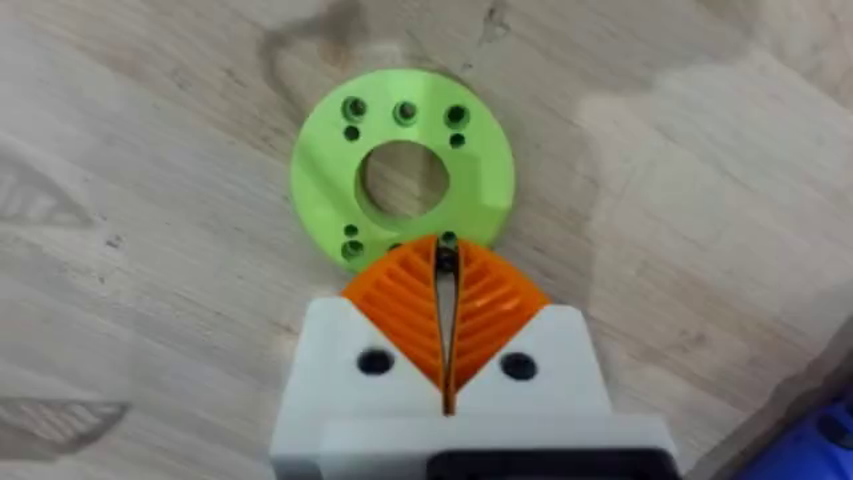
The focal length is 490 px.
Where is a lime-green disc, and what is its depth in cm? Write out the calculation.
Location: (395, 106)
Edges: (292, 185), (508, 143)
Apparent span = √((508 − 292)² + (185 − 143)²) = 220 px
True span ≈ 9.1 cm
Depth = focal length × true span / apparent span = 490 × 9.1 / 220 = 20.3 cm
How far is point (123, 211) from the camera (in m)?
0.211
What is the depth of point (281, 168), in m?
0.207
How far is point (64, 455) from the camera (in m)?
0.255
